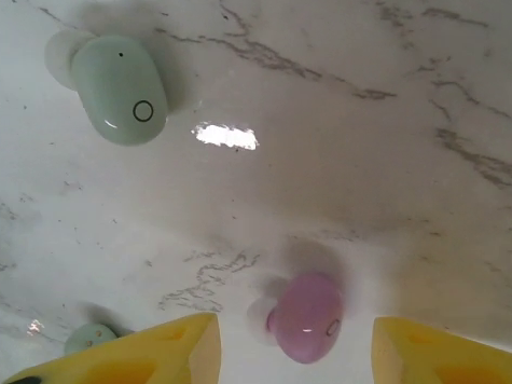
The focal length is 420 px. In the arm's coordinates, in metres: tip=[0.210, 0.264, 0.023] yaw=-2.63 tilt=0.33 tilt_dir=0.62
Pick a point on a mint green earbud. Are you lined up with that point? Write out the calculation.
Mint green earbud: pixel (111, 70)
Spot straight below the gripper: (300, 328)
Gap right in the image ≈ -0.034 m
Gap up in the image ≈ 0.056 m
Image right, in the arm's axes = (cos(yaw), sin(yaw)) = (cos(-2.63), sin(-2.63)) = (-0.872, -0.490)
Image up, in the arm's axes = (-sin(yaw), cos(yaw)) = (0.490, -0.872)
Move = gap right × image right + gap up × image up = -0.034 × (-0.872, -0.490) + 0.056 × (0.490, -0.872) = (0.057, -0.032) m
Goal = tip + move = (0.210, 0.264) + (0.057, -0.032) = (0.267, 0.232) m
Distance to move = √(0.057² + (-0.032)²) = 0.065 m
Lined up (within 0.02 m)? 0.065 ≥ 0.02, so no
